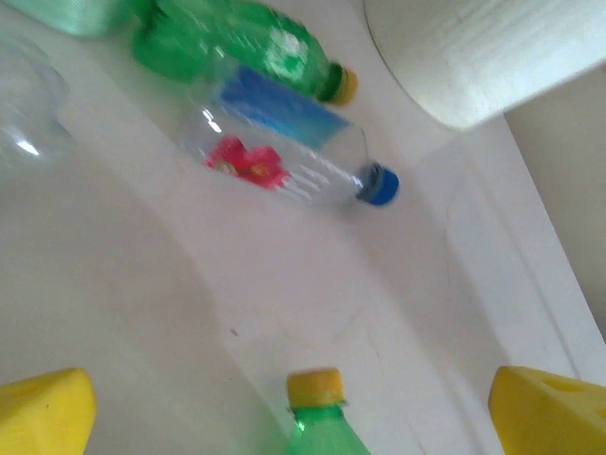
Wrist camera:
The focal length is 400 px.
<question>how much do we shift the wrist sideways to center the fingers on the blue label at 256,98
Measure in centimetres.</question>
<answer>1.9 centimetres left</answer>
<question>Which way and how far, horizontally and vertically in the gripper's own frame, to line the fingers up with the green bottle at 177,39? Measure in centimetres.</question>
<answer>6.2 centimetres left / 7.8 centimetres up</answer>
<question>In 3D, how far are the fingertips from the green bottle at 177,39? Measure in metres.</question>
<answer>0.203 metres</answer>
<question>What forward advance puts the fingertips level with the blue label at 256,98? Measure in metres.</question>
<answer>0.169 metres</answer>
